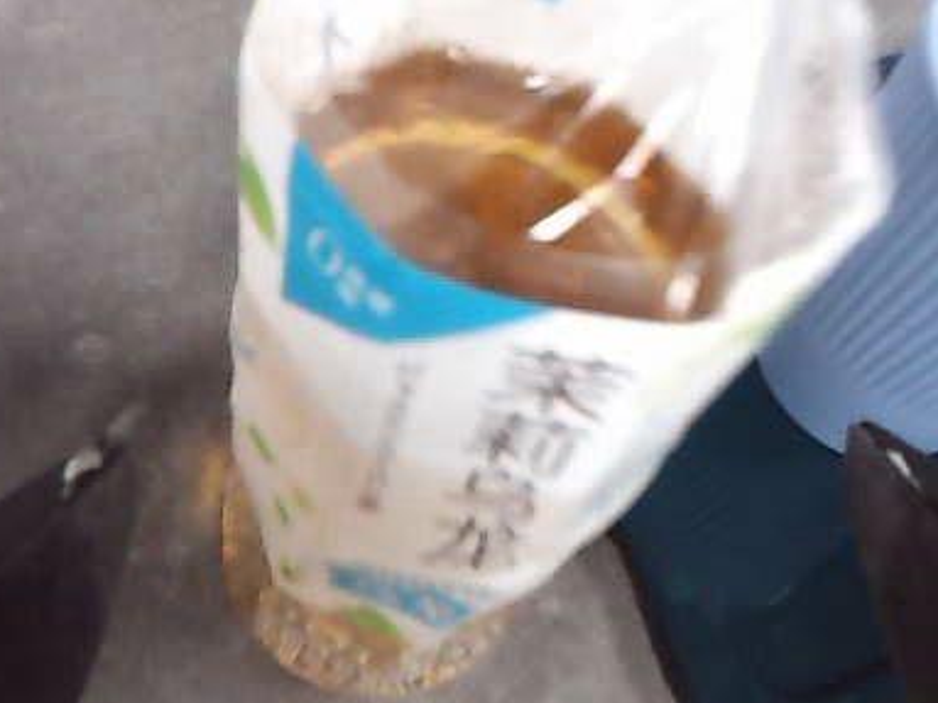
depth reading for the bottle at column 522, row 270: 9 cm.
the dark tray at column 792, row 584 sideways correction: Right by 7 cm.
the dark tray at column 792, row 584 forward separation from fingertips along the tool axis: 10 cm.
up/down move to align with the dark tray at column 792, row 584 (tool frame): Down by 10 cm.
